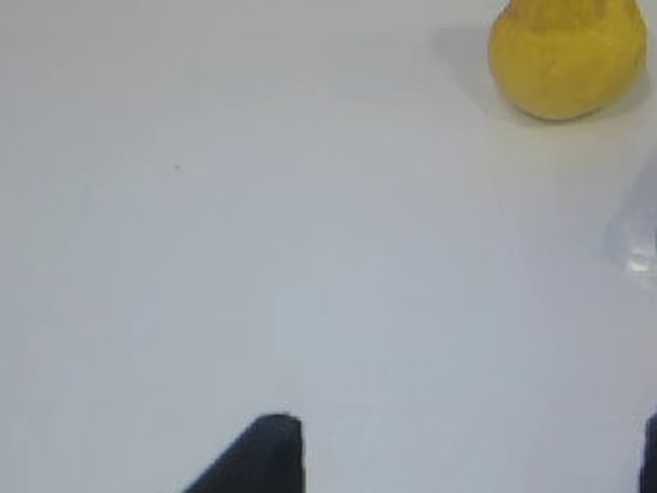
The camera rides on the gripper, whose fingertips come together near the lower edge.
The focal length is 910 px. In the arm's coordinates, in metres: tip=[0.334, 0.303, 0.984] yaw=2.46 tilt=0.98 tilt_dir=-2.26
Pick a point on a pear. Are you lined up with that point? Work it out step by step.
Pear: at (566, 27)
Where the gripper would land if lowered vertically: below the picture
Offset right in the picture: about 0.048 m
Offset up in the picture: about 0.268 m
Picture right, in the arm's axes = (cos(yaw), sin(yaw)) = (cos(2.46), sin(2.46)) = (-0.777, 0.630)
Picture up, in the arm's axes = (-sin(yaw), cos(yaw)) = (-0.630, -0.777)
Move = offset right * picture right + offset up * picture up = 0.048 * (-0.777, 0.630) + 0.268 * (-0.630, -0.777) = (-0.206, -0.178) m
Target = tip + move = (0.334, 0.303) + (-0.206, -0.178) = (0.128, 0.125) m
Distance to move = sqrt((-0.206)^2 + (-0.178)^2) = 0.272 m
Lined up (within 0.02 m)? 0.272 >= 0.02, so no
